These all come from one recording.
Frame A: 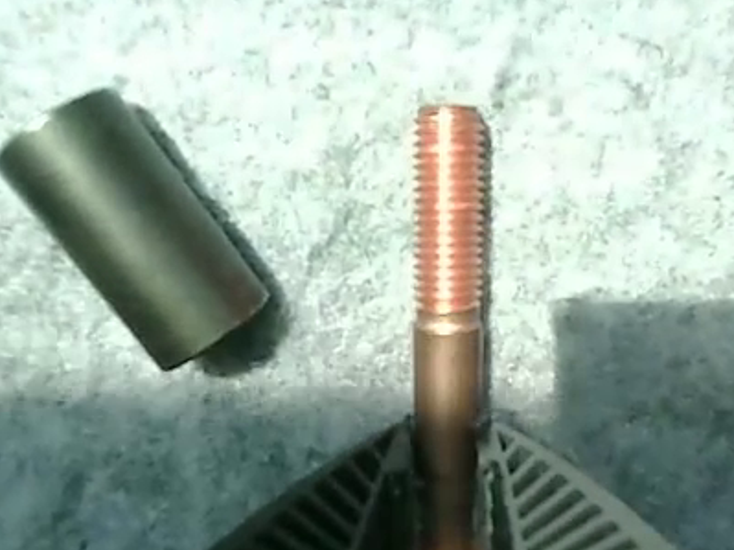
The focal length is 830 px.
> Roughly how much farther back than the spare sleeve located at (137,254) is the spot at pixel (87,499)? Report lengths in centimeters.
2.4 cm
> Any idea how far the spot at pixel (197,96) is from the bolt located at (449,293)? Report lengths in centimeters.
4.5 cm
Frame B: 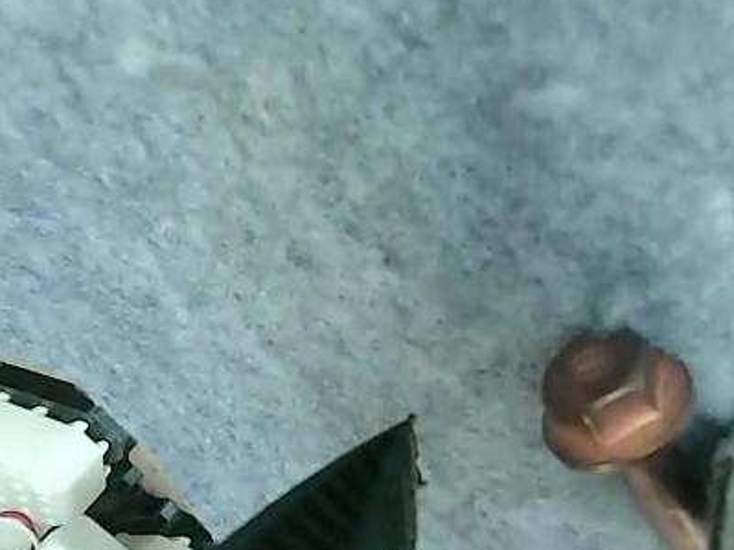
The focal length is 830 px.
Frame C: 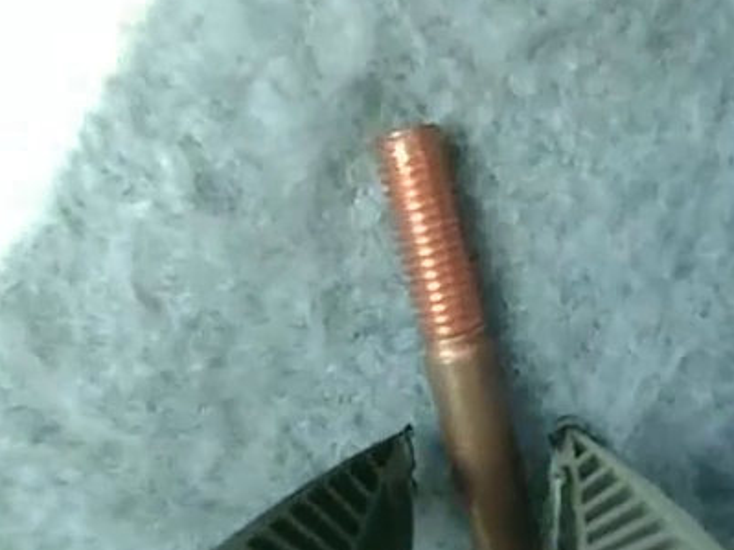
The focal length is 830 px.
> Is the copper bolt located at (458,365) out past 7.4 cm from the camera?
yes
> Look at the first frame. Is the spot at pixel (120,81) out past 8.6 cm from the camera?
yes
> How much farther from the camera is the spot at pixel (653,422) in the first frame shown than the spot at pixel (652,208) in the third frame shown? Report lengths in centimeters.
2.0 cm
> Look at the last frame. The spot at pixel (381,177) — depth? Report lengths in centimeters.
11.3 cm
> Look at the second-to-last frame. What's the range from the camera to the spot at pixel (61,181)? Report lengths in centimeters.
14.8 cm
